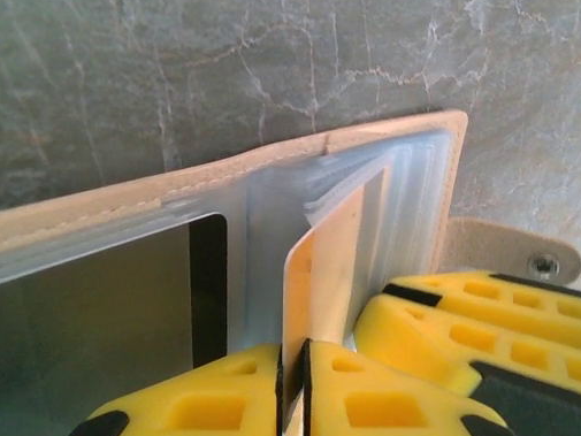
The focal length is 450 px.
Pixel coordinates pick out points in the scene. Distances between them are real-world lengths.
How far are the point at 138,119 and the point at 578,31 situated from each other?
18.8 centimetres

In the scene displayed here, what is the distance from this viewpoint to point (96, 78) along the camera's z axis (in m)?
0.065

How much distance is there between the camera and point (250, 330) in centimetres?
11.0

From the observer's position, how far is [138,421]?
0.205 feet

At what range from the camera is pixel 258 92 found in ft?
0.282

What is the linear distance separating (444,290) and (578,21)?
13.0 centimetres

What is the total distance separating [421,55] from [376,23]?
2.2 cm

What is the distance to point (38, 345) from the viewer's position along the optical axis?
0.248 ft

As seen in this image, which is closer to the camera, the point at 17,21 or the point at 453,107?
the point at 17,21

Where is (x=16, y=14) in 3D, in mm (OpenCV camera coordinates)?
(-35, -26, 56)

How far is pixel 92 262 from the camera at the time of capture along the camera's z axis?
0.251 feet

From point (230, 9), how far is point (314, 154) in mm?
38

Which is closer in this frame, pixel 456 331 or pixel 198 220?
pixel 198 220

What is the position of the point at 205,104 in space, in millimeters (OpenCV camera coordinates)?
(-15, -20, 79)

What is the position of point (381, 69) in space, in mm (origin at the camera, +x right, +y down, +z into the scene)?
(22, -36, 108)

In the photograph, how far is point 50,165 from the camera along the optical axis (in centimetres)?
6.6

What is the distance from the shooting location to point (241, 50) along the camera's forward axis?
3.14 inches

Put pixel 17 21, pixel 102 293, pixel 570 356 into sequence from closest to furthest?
pixel 17 21, pixel 102 293, pixel 570 356

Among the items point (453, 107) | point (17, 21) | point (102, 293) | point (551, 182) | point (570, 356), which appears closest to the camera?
point (17, 21)

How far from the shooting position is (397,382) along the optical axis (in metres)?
0.073

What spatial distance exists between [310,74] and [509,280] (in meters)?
0.091

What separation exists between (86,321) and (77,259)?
13mm
